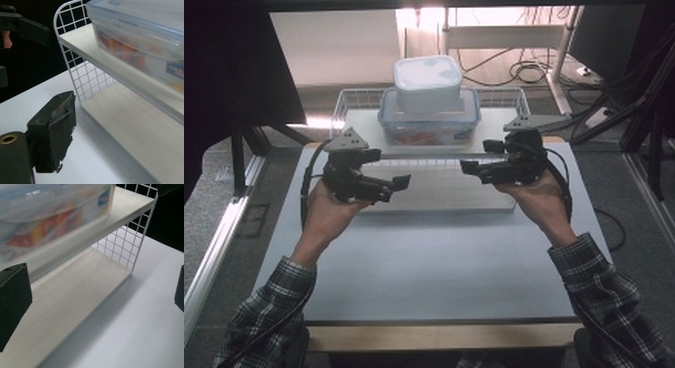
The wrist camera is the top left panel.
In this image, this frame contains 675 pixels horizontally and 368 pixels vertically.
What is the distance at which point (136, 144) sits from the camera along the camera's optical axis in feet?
1.091

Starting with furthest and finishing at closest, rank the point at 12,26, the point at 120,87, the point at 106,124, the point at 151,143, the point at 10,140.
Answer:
the point at 120,87, the point at 106,124, the point at 151,143, the point at 12,26, the point at 10,140

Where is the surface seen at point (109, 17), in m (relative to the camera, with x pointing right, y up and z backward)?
(0.021, 0.087, -0.194)

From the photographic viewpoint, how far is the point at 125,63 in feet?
0.716

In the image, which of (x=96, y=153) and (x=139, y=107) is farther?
(x=139, y=107)

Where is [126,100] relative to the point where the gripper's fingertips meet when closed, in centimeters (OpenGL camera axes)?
(6.6, -1.5, -31.9)

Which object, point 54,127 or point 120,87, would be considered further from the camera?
point 120,87

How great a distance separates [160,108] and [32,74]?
122.1cm

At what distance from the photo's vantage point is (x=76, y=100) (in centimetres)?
48.9

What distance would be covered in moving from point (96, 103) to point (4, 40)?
0.842 ft

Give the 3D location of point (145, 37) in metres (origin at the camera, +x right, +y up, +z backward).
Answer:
(0.054, 0.055, -0.159)

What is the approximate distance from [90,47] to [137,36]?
12.0 centimetres

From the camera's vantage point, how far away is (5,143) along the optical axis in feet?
0.201

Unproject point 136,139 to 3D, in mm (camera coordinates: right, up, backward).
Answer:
(95, -101, -340)

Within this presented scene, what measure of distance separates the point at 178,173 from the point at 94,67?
413 millimetres

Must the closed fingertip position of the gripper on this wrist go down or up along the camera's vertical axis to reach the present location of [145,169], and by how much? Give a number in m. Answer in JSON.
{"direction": "down", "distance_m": 0.139}

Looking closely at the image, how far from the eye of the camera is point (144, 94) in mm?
184

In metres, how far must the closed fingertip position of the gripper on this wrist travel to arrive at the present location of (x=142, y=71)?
0.101

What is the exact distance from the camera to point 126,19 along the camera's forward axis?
17.3cm

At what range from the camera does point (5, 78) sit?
16.3cm

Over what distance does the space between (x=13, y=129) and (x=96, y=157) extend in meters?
0.238

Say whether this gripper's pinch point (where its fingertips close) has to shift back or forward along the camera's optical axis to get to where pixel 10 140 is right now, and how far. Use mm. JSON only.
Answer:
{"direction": "back", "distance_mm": 47}

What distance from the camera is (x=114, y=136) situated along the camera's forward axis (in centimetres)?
35.8

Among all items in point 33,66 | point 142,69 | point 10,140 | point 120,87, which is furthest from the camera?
point 33,66

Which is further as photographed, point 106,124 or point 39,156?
point 106,124

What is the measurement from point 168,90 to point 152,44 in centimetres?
5.4

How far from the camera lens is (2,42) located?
0.811ft
